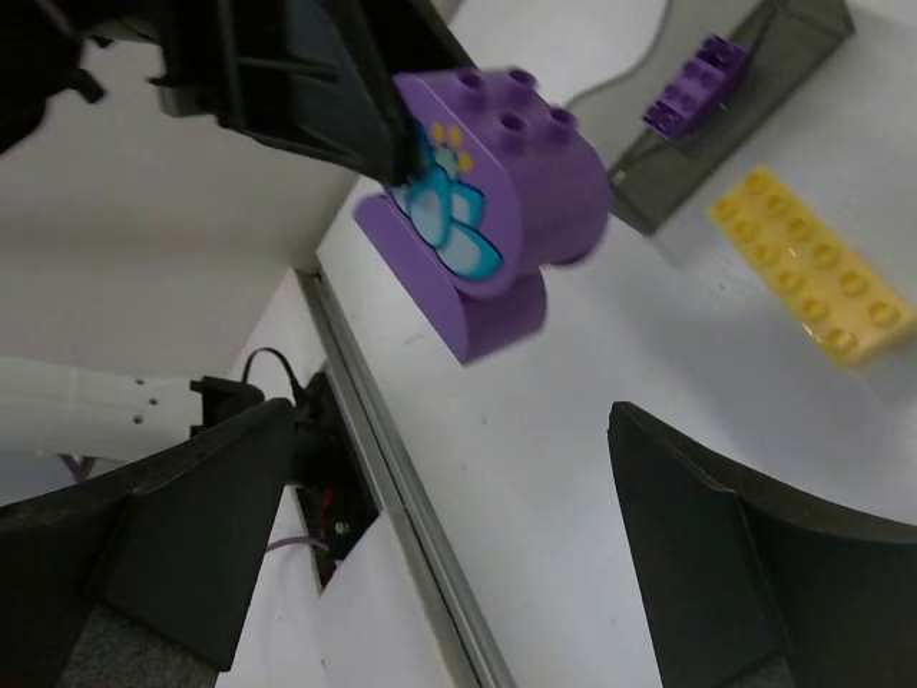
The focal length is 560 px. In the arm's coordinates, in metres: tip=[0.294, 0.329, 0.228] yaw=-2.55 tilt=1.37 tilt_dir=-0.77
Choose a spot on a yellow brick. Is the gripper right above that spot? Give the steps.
Yellow brick: pixel (828, 290)
Going straight down, the gripper lands at: (755, 495)
Error right in the picture ≈ 0.067 m
Error up in the picture ≈ 0.064 m
Picture right, in the arm's axes = (cos(yaw), sin(yaw)) = (cos(-2.55), sin(-2.55)) = (-0.830, -0.558)
Picture up, in the arm's axes = (-sin(yaw), cos(yaw)) = (0.558, -0.830)
Move = error right * picture right + error up * picture up = 0.067 * (-0.830, -0.558) + 0.064 * (0.558, -0.830) = (-0.020, -0.091) m
Goal = tip + move = (0.294, 0.329) + (-0.020, -0.091) = (0.274, 0.238) m
Length of the move = sqrt((-0.020)^2 + (-0.091)^2) = 0.093 m
Lined up (within 0.02 m)? 0.093 >= 0.02, so no
